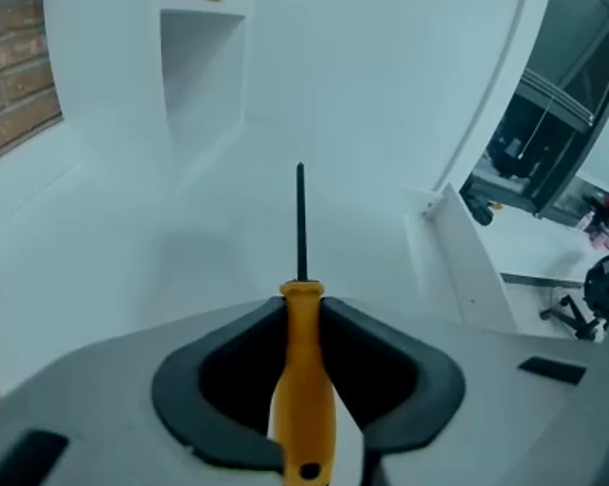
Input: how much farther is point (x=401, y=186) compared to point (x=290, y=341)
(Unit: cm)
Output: 43.9 cm.
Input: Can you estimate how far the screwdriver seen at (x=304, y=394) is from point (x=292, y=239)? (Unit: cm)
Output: It's about 21.7 cm.
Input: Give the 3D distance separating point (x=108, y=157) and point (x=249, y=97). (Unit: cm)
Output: Looks like 60.0 cm.
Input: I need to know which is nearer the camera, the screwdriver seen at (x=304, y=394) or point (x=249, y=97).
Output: It's the screwdriver seen at (x=304, y=394).
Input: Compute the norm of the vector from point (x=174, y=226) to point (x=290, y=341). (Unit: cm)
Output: They're about 23.7 cm apart.
